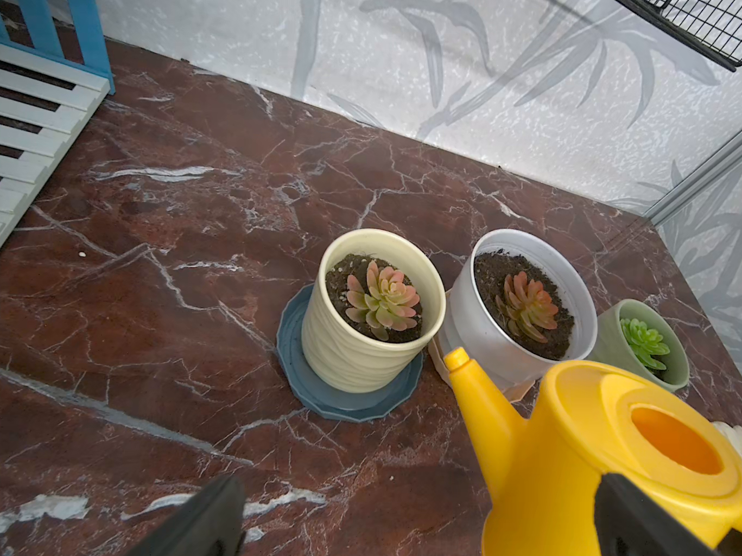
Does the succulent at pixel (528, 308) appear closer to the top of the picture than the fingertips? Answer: yes
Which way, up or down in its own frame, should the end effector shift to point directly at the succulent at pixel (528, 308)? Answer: down
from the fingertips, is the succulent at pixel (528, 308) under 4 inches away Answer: no
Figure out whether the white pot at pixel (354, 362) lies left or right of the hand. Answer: left
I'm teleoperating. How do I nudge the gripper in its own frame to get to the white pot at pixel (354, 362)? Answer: 1.8 inches left; 3.2 inches down; 6.1 inches forward
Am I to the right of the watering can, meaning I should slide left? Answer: no
